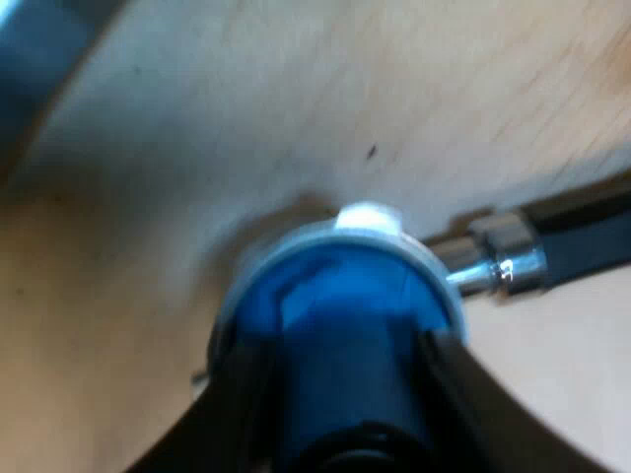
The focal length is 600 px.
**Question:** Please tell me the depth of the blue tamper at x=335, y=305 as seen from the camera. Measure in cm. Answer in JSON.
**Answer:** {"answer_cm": 11.5}

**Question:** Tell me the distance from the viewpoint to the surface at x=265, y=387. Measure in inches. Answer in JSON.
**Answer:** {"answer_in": 4.0}

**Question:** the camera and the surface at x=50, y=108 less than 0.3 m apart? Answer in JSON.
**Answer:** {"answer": true}

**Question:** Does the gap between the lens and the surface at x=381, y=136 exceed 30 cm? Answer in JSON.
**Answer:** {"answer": false}

